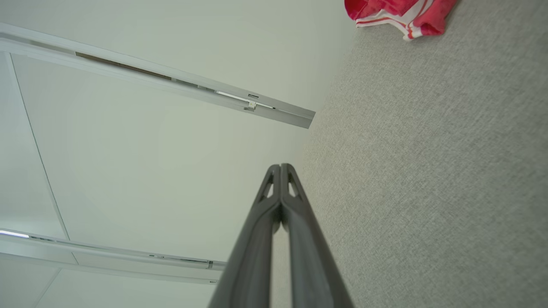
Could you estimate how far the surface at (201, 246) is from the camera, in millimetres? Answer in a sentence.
The estimated depth of the surface at (201, 246) from the camera is 1206 millimetres.
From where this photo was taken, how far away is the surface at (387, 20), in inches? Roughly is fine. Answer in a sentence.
The surface at (387, 20) appears at a camera distance of 10 inches.
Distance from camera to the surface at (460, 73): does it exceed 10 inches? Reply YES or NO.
NO.
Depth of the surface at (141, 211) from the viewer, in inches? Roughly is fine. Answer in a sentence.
The estimated depth of the surface at (141, 211) from the camera is 40 inches.
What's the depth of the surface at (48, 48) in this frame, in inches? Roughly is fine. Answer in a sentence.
Seen from the camera, the surface at (48, 48) lies at a depth of 24 inches.
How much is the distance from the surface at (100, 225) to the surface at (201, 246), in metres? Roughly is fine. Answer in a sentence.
Measured in 3D, the distance from the surface at (100, 225) to the surface at (201, 246) is 0.53 metres.
